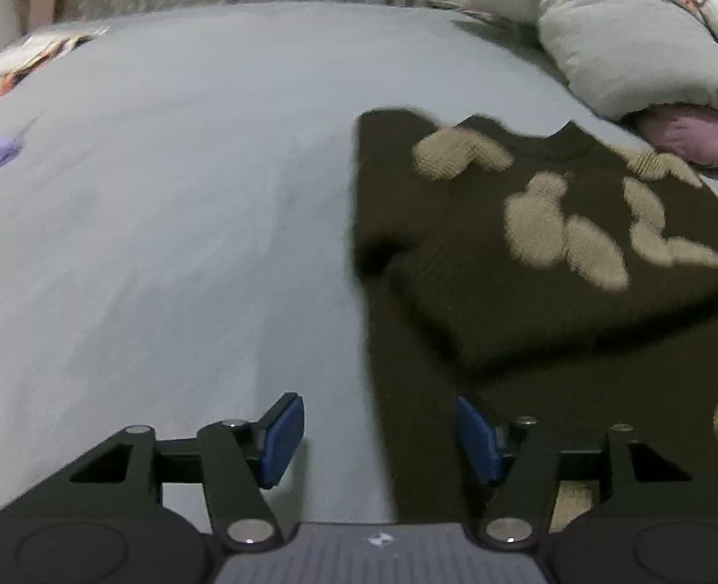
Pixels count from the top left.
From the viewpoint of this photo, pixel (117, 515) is 5.8 cm away.
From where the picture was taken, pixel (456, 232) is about 20.4 cm away.
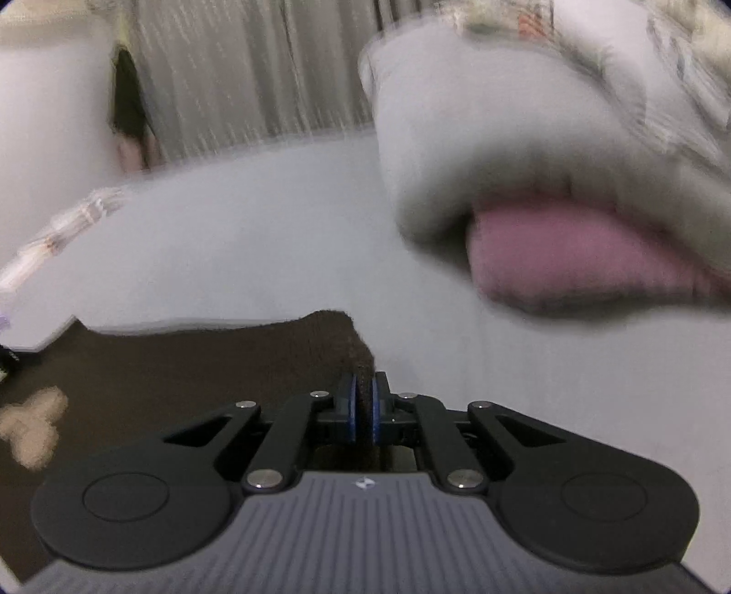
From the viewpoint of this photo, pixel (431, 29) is 32.1 cm away.
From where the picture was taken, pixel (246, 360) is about 20.0 cm away.
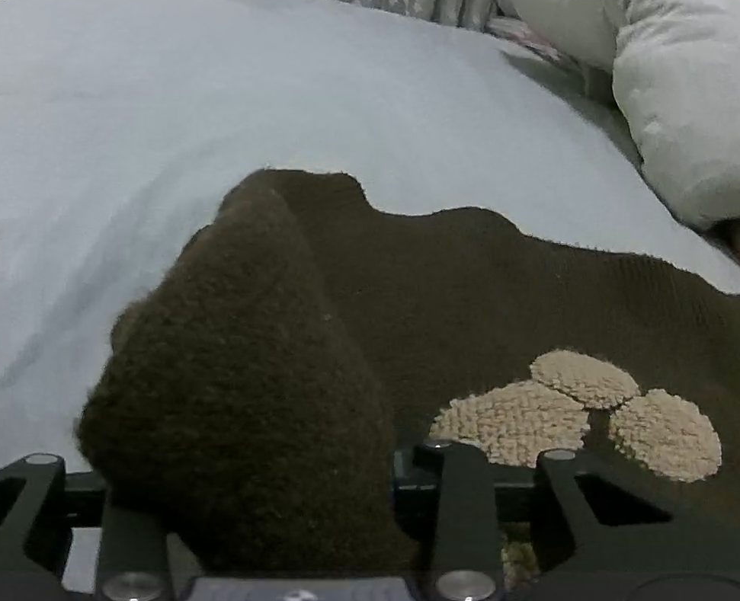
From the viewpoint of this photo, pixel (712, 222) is 47.0 cm away.
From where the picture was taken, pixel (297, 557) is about 8.4 cm away.
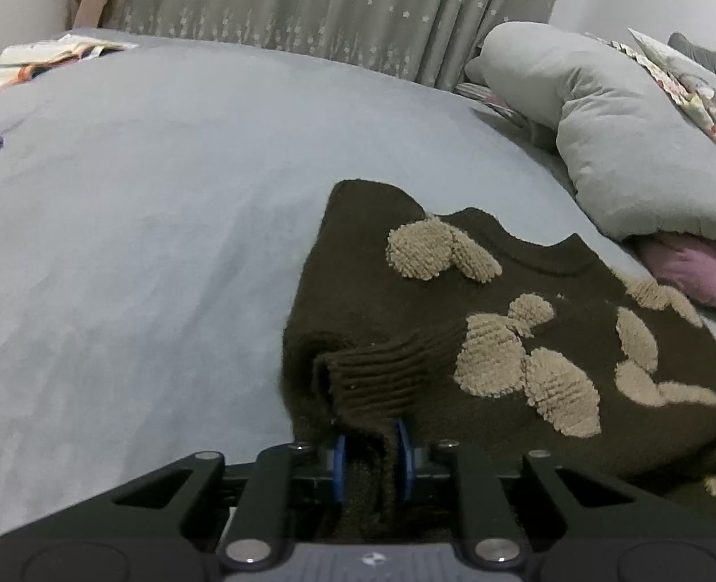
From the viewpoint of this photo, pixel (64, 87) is 51.6 cm away.
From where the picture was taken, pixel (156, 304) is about 20.2 cm away.
